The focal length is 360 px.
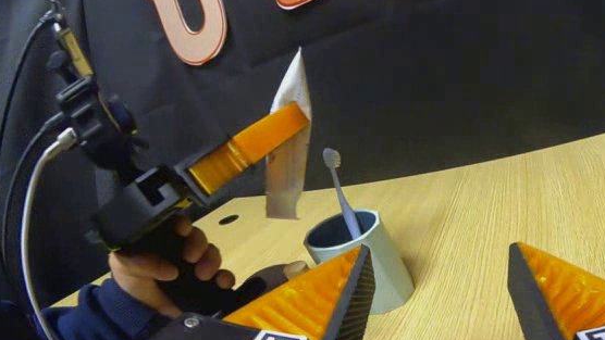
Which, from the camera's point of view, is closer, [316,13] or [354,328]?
[354,328]

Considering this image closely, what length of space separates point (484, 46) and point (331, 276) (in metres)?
0.46

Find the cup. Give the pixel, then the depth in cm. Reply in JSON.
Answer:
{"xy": [392, 281], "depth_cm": 30.7}

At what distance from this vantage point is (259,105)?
0.74 metres

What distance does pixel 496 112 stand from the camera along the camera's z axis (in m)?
0.48

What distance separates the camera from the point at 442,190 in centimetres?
51.2

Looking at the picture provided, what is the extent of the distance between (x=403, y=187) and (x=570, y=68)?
361mm

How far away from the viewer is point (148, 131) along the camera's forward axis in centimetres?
96.9

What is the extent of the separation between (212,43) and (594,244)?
2.520ft

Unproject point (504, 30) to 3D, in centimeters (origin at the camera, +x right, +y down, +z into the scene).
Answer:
(27.5, -22.0, 39.2)

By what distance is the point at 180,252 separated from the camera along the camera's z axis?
24.7 centimetres

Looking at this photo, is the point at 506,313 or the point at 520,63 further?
the point at 520,63

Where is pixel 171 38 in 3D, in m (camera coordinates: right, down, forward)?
(-0.353, -0.333, 0.778)

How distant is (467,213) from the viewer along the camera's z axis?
415mm

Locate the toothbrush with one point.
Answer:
(341, 190)

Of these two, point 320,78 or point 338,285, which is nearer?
point 338,285

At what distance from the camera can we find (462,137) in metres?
0.54

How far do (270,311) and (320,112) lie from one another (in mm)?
579

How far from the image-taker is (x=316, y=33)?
559 millimetres
